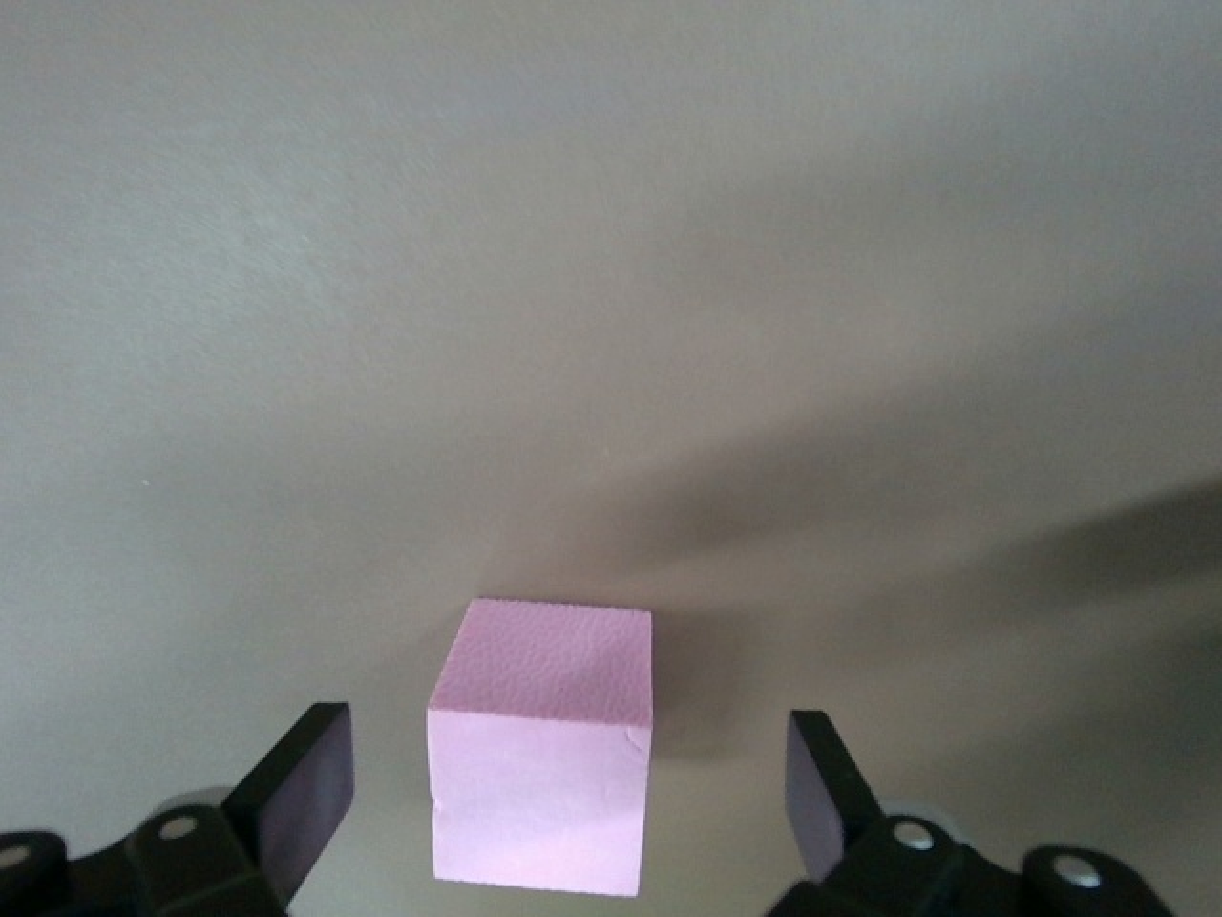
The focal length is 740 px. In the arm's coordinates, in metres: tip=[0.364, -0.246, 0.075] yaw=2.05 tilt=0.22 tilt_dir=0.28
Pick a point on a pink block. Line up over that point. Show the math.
Pink block: at (541, 707)
Where the gripper would land: (596, 578)
Error right in the picture: about -0.012 m
Error up in the picture: about -0.013 m
Picture right, in the arm's axes = (cos(yaw), sin(yaw)) = (cos(2.05), sin(2.05)) = (-0.461, 0.887)
Picture up, in the arm's axes = (-sin(yaw), cos(yaw)) = (-0.887, -0.461)
Move = error right * picture right + error up * picture up = -0.012 * (-0.461, 0.887) + (-0.013) * (-0.887, -0.461) = (0.017, -0.005) m
Goal = tip + move = (0.364, -0.246) + (0.017, -0.005) = (0.381, -0.251) m
Length of the move = sqrt(0.017^2 + (-0.005)^2) = 0.018 m
Lined up to begin with (within 0.02 m)? 0.018 < 0.02, so yes
